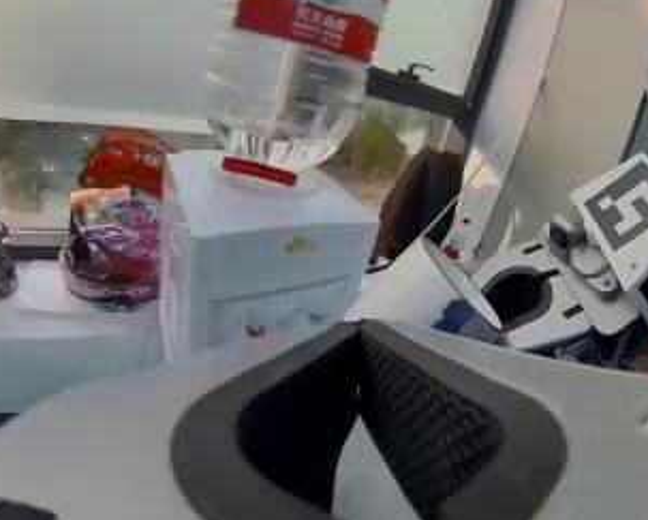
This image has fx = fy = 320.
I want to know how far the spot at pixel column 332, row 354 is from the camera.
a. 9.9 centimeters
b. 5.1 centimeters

a

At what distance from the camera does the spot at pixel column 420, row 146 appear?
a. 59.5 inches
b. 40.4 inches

a

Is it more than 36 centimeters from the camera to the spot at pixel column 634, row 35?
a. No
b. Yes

b

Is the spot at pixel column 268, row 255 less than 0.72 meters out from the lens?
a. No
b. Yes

b

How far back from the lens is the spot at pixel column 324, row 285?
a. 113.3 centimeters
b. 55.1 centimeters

b

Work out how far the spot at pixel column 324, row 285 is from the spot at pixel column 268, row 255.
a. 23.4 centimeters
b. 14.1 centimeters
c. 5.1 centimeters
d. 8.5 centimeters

b

